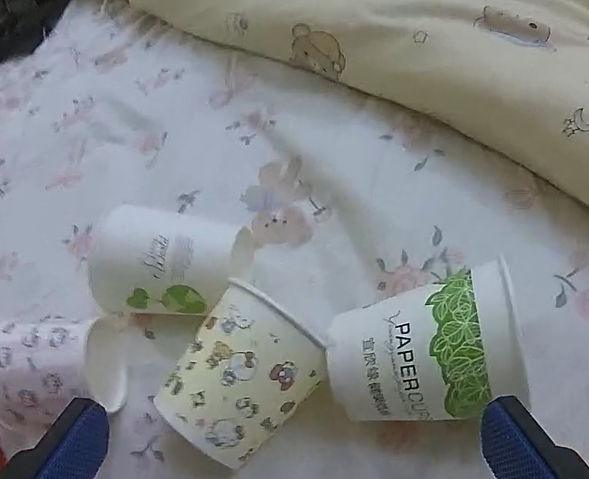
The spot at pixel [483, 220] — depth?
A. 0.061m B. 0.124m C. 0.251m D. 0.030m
C.
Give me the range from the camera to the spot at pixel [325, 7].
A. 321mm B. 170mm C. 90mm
A.
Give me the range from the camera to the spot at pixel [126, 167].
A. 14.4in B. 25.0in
A.
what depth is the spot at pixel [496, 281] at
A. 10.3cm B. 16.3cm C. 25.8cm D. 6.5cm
B.
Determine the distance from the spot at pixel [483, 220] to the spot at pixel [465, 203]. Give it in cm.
1.6cm.
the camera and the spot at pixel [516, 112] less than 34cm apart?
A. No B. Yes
B.
